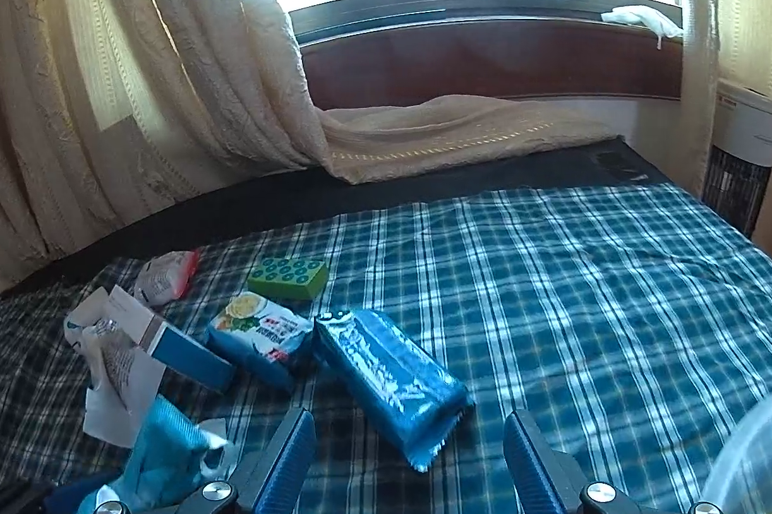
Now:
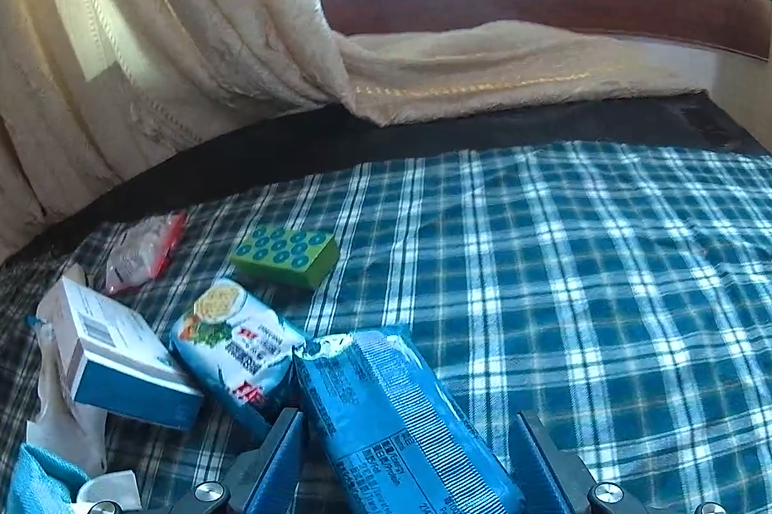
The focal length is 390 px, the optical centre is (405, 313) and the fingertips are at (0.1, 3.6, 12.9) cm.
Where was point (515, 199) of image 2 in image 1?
[453, 234]
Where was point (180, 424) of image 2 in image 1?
[219, 387]
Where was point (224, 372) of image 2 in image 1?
[257, 344]
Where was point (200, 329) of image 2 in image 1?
[233, 322]
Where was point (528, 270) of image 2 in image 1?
[460, 278]
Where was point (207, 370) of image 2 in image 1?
[242, 346]
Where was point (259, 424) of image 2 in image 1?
[284, 377]
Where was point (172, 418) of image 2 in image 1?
[214, 382]
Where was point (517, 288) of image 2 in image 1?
[452, 289]
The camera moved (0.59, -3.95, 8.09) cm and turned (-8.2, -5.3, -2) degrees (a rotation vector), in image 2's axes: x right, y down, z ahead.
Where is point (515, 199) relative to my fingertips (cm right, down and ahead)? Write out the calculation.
Match in image 1: (453, 234)
Lens distortion: too large to triangulate
Estimated depth ≈ 21.0 cm
Right of the camera ≈ 6.3 cm
Down from the camera ≈ -6.5 cm
Offset = (right, down, depth) − fingertips = (6.3, -6.5, 21.0) − (0.1, 3.6, 12.9) = (6.2, -10.1, 8.1) cm
Between the fingers? no
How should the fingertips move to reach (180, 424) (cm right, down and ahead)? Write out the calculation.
Match in image 1: (219, 387)
Lens distortion: too large to triangulate
Estimated depth ≈ 14.8 cm
Right of the camera ≈ -10.0 cm
Down from the camera ≈ 5.0 cm
Offset = (right, down, depth) − fingertips = (-10.0, 5.0, 14.8) − (0.1, 3.6, 12.9) = (-10.1, 1.4, 1.9) cm
Between the fingers? no
